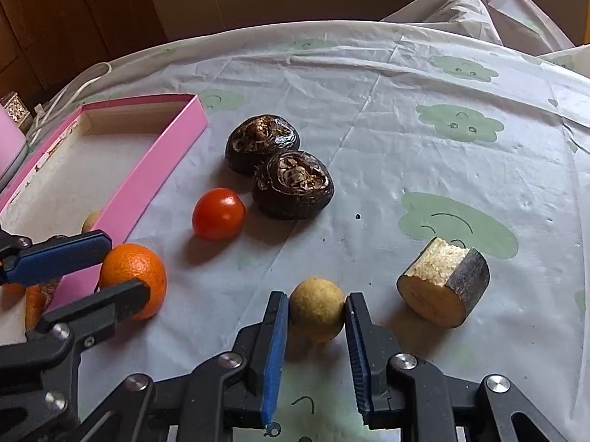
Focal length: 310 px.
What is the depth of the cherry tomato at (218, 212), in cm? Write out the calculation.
True span: about 2.9 cm
Opposite edges: (212, 240), (225, 187)
Span in the image = sqrt((225 - 212)^2 + (240 - 187)^2) = 55 px
Depth = focal length * true span / span in the image = 310 * 2.9 / 55 = 16.3 cm
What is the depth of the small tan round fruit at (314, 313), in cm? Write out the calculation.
True span: about 2.4 cm
Opposite edges: (304, 334), (331, 282)
Span in the image = sqrt((331 - 304)^2 + (334 - 282)^2) = 59 px
Depth = focal length * true span / span in the image = 310 * 2.4 / 59 = 12.6 cm
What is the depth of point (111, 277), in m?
0.122
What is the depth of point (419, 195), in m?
0.171
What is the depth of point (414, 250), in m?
0.151
